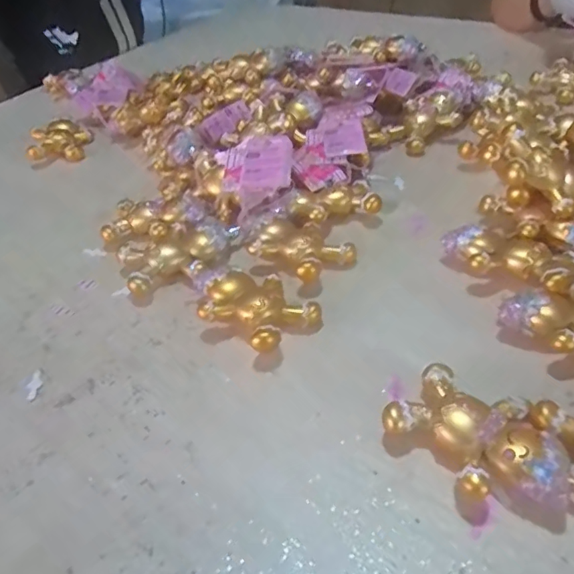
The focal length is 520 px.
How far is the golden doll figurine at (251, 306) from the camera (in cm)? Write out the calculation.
Endpoints: (213, 277), (308, 332)
True size: about 9.5 cm
Size in pixels = sqrt((308 - 213)^2 + (332 - 277)^2) = 110 px
Distance = focal length * true size / size in pixels = 520 * 9.5 / 110 = 44.9 cm
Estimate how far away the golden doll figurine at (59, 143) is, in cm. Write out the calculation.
Endpoints: (30, 135), (93, 137)
True size: about 9.1 cm
Size in pixels = sqrt((93 - 30)^2 + (137 - 135)^2) = 63 px
Distance = focal length * true size / size in pixels = 520 * 9.1 / 63 = 75.1 cm
